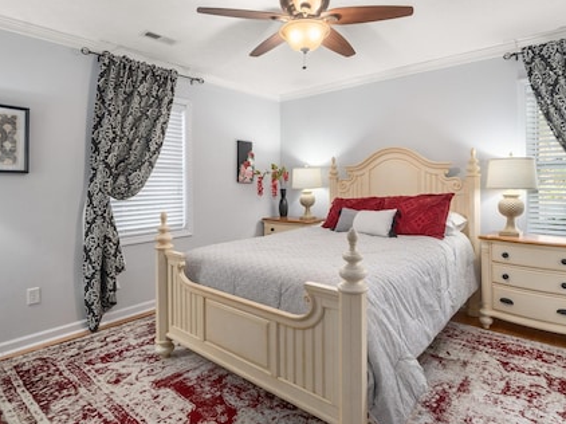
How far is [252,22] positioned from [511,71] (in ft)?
7.68

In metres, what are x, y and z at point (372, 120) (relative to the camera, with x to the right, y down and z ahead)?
(1.03, -1.06, 4.13)

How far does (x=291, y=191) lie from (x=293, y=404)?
3.33 meters

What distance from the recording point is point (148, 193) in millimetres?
3762

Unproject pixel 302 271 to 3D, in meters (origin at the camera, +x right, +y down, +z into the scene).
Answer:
(0.11, 0.32, 1.99)

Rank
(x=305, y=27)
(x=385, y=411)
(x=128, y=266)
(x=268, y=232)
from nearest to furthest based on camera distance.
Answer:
1. (x=385, y=411)
2. (x=305, y=27)
3. (x=128, y=266)
4. (x=268, y=232)

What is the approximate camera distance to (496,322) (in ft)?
10.5

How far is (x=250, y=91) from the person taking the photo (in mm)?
4652

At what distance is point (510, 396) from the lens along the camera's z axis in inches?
82.5

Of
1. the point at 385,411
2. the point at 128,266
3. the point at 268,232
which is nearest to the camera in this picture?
the point at 385,411

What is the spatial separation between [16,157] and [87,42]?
114 centimetres

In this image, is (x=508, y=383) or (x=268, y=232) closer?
(x=508, y=383)

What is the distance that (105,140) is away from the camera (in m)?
3.22

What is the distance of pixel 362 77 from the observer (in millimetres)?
4146

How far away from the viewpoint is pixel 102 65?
10.6 ft

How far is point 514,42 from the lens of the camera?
3.09 m

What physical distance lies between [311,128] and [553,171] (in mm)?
2660

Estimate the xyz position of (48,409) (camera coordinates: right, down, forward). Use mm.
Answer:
(-1289, 1093, 2132)

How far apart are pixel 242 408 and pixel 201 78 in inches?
131

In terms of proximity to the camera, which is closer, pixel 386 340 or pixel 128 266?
pixel 386 340

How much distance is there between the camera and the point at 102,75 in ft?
10.6

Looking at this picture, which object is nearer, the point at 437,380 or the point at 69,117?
the point at 437,380

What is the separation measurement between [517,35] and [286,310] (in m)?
3.00
